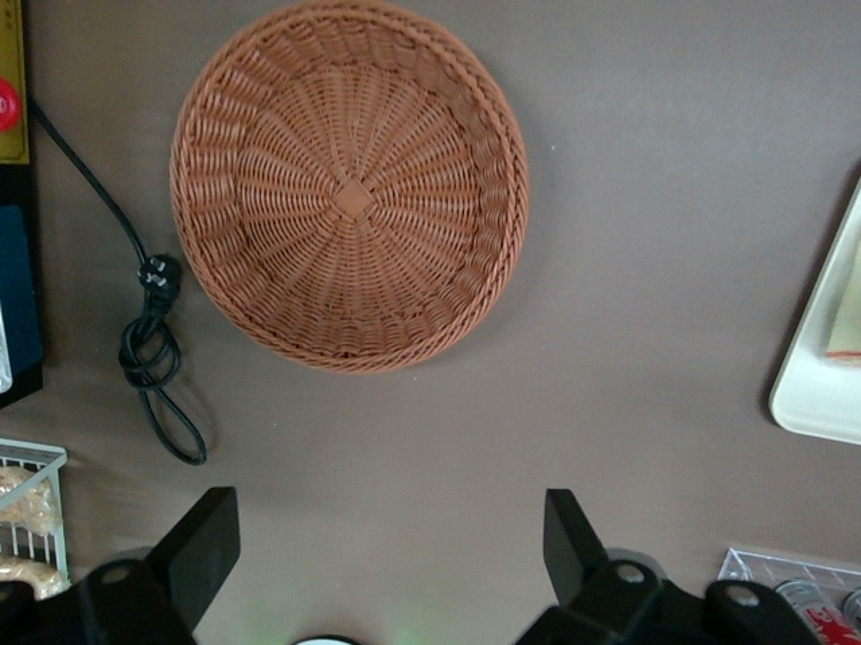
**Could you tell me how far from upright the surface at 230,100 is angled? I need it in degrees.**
32

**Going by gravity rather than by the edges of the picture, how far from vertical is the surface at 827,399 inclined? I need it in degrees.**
90

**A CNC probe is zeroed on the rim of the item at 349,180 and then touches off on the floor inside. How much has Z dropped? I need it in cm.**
4.5

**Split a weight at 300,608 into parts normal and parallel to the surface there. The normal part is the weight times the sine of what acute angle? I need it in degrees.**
90

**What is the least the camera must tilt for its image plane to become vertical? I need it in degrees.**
72

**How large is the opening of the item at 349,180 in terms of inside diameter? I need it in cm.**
27.4

